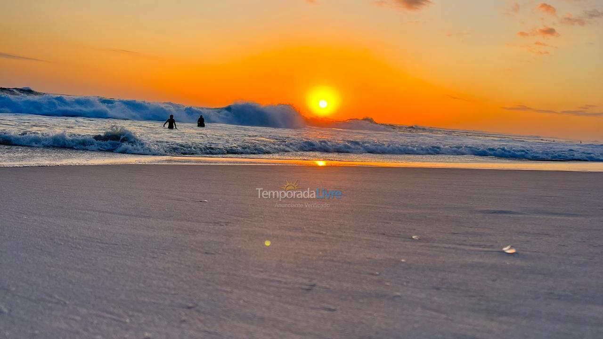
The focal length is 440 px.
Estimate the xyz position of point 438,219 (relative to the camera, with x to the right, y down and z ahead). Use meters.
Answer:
(0.91, 0.33, 2.96)

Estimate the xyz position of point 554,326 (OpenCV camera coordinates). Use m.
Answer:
(0.72, 0.45, 1.26)

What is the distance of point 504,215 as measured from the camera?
10.3ft

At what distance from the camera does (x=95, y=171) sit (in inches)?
228

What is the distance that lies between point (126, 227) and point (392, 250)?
1.46 metres

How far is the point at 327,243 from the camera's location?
2195 millimetres

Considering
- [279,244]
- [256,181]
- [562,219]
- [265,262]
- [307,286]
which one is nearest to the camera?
[307,286]

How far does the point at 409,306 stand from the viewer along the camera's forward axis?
1383 millimetres

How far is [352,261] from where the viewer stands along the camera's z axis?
187 centimetres

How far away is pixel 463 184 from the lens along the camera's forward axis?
5.32 meters

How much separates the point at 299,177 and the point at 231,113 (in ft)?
127

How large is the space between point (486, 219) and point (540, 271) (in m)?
1.21

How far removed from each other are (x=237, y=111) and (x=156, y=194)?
4063 cm

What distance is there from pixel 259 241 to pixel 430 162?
973cm

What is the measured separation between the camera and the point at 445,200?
12.7ft

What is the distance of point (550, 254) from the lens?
2062 millimetres

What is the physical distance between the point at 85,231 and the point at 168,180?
107 inches

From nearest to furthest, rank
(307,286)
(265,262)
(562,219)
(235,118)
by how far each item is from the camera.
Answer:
(307,286)
(265,262)
(562,219)
(235,118)

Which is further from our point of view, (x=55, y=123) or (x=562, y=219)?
(x=55, y=123)

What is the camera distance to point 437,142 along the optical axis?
19.5m

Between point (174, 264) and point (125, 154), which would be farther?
point (125, 154)

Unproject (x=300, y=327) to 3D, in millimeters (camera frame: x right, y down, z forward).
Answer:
(-3, 436, 1228)

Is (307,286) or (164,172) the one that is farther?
(164,172)
